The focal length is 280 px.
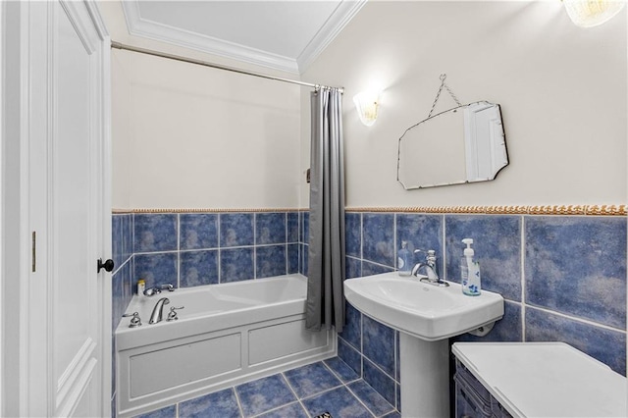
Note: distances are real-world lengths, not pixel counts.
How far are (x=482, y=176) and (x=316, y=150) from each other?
1159 mm

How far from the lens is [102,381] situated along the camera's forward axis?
1304mm

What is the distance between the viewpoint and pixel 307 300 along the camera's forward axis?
2043mm

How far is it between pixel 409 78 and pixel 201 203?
1.89m

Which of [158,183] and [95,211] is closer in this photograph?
[95,211]

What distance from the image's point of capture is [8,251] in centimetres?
60

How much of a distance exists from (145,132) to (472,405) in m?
2.61

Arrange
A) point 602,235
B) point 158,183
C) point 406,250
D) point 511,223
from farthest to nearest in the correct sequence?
point 158,183, point 406,250, point 511,223, point 602,235

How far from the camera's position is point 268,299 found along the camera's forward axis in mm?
2582

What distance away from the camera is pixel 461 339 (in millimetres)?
1293

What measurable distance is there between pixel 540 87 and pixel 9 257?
5.37ft

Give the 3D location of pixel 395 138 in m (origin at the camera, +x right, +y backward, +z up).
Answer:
(0.49, -1.66, 0.42)

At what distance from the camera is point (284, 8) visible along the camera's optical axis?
2.02 metres

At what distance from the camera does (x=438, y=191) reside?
141cm

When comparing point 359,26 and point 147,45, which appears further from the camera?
point 147,45

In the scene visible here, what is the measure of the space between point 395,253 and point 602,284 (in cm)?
87

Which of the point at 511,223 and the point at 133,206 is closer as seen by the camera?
the point at 511,223

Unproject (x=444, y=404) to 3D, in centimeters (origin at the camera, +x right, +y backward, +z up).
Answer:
(59, -124, -88)

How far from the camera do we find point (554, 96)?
964 mm

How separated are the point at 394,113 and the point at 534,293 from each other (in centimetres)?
114

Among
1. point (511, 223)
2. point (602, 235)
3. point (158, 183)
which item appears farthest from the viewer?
point (158, 183)

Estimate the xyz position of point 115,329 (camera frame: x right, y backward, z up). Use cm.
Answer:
(-111, -154, -67)

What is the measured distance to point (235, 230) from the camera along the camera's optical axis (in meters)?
2.52
